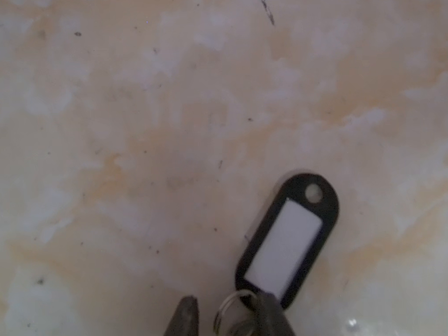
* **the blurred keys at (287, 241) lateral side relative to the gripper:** right
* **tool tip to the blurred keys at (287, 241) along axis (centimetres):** 1.8
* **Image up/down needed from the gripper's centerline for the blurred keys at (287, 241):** up
